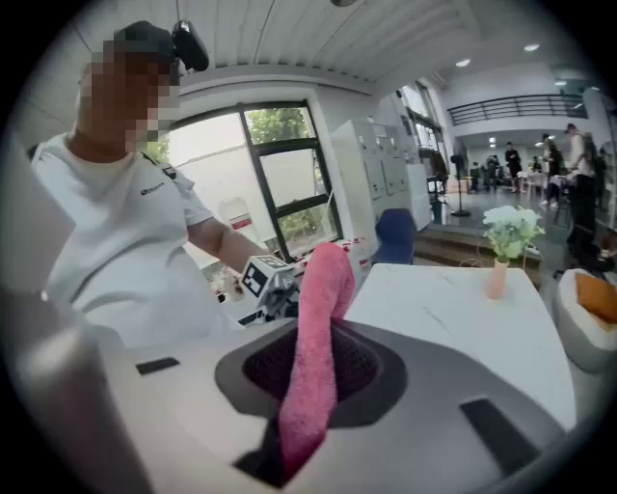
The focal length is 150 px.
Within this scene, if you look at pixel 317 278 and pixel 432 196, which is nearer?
pixel 317 278

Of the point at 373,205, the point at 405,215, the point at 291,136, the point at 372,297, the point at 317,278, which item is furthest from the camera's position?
the point at 291,136

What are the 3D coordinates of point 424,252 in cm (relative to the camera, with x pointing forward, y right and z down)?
(175.5, 154.8, 11.3)

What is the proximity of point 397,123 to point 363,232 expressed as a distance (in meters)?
2.432

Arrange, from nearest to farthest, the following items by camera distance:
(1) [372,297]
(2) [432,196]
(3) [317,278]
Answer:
(3) [317,278]
(1) [372,297]
(2) [432,196]

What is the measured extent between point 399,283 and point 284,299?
19.25 inches

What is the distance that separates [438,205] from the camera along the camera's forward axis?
7.235 feet

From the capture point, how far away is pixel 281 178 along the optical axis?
6.098 feet

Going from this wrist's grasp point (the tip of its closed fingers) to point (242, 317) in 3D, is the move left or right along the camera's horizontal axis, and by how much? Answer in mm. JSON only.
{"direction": "left", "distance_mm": 864}

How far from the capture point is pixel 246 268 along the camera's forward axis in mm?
263

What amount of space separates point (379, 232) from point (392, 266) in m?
1.023

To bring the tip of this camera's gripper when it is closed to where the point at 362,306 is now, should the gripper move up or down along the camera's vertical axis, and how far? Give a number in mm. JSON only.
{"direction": "down", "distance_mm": 170}

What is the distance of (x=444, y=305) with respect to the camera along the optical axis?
353 millimetres

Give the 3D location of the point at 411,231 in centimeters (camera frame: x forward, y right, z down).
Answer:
(131.5, 98.2, -13.4)

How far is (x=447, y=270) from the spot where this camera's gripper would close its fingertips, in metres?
0.681

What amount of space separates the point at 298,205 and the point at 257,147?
3.000 feet

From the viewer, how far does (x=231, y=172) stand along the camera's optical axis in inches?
58.99

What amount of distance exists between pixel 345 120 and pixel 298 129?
2.259 ft

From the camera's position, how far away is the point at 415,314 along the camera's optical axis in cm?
37.7

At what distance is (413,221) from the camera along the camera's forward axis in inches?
51.28

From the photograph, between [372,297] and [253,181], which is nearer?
[372,297]

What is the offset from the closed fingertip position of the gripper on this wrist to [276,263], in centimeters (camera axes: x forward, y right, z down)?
(17.3, -6.8, -1.4)

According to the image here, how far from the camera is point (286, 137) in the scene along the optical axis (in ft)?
5.686

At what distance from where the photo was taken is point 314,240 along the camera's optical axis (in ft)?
7.267

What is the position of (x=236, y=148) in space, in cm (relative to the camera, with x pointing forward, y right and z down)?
(144.8, -93.8, -116.3)

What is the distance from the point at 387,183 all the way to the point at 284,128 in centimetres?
155.7
